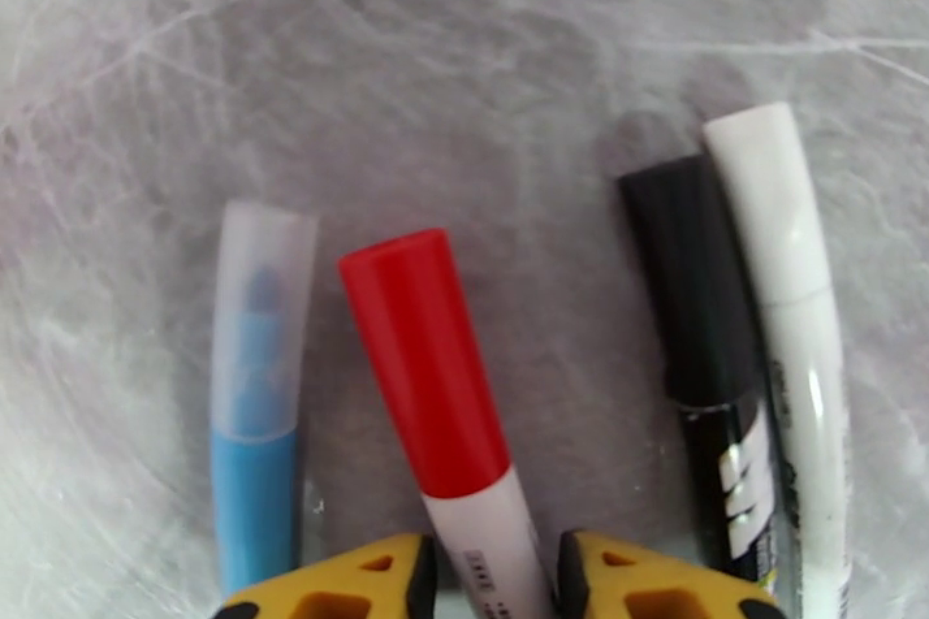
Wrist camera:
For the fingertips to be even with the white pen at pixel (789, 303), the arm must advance 1.1 centimetres.
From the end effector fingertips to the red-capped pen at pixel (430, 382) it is 4.2 centimetres.
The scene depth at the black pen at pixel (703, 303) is 7.7 centimetres.
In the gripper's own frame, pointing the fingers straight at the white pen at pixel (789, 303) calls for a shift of 4.5 centimetres to the right and 4.5 centimetres up.
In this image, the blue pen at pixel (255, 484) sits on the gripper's left.
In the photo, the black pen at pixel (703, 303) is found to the right of the gripper.
